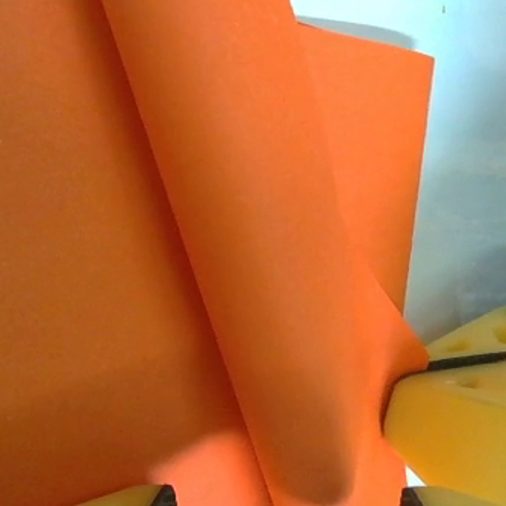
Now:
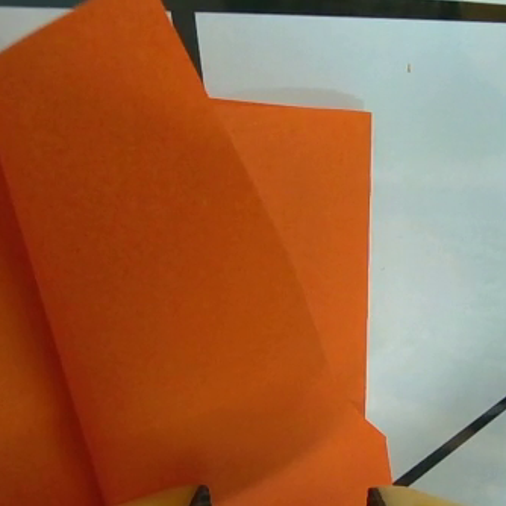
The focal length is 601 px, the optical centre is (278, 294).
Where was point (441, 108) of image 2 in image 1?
[471, 52]
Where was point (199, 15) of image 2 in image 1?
out of view
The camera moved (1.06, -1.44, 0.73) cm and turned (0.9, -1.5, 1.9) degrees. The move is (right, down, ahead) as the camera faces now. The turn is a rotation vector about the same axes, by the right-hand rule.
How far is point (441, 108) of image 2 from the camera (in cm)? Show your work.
Match in image 1: (471, 52)
Lens distortion: small
Without the rotation = (471, 52) rotated by (-0.9, 1.5, -1.9) degrees = (479, 54)
Parallax in y = 54 - 108 = -54 px
Pixels from centre = 54 - 294 = -240 px
Depth = (focal length * move down - pixels from centre * move ahead) / parallax = (601 * (-1.44) - (-240) * 0.73) / (-54) = (-865.44 - (-175.2)) / (-54) = -690.24 / (-54) = 12.8 cm
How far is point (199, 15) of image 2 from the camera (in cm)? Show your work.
Match in image 1: out of view, so can't triangulate
Depth by eye ~ 8.5 cm
